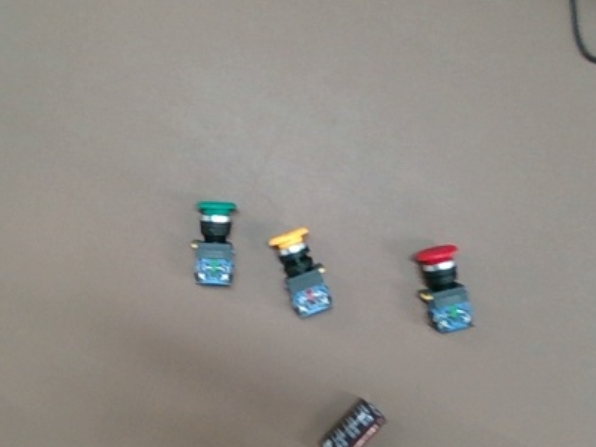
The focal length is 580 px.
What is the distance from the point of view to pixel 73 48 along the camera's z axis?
557 millimetres

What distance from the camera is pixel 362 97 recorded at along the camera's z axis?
57.0 centimetres

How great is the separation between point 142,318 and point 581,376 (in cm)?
43.4

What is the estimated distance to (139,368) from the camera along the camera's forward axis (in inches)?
21.77

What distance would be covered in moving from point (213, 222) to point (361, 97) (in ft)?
0.609

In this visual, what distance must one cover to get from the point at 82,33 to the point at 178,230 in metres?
0.211

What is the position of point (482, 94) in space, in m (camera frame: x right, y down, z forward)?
(0.173, -0.121, 0.575)

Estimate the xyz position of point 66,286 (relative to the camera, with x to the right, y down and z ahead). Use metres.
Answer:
(-0.230, 0.063, 0.551)

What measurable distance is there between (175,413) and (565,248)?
1.355 ft

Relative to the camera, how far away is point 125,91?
55.9cm

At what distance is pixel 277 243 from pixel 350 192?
90 mm

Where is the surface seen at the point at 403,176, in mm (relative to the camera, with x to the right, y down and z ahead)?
(99, -44, 570)

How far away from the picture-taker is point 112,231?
1.821 feet

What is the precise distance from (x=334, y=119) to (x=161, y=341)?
274mm

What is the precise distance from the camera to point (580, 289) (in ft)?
1.889

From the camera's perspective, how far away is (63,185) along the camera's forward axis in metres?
0.554

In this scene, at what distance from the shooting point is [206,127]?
56.2 centimetres

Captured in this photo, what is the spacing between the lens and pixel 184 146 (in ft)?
1.839
